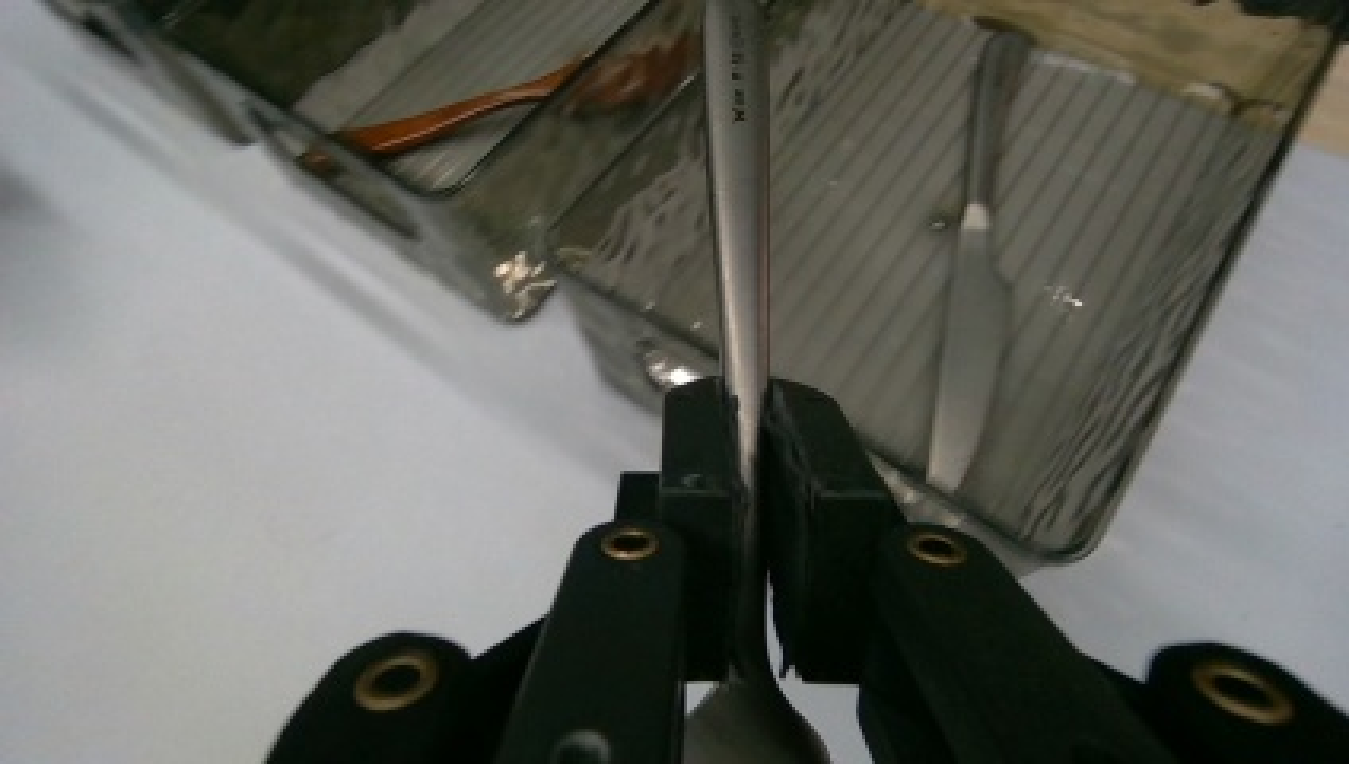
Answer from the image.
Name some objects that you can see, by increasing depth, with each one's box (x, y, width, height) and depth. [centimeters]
1. clear plastic tray: [51, 0, 643, 318], 21.0 cm
2. brown wooden spoon: [299, 35, 398, 137], 24.6 cm
3. silver butter knife: [926, 32, 105, 461], 25.0 cm
4. clear plastic tray: [550, 0, 793, 560], 27.8 cm

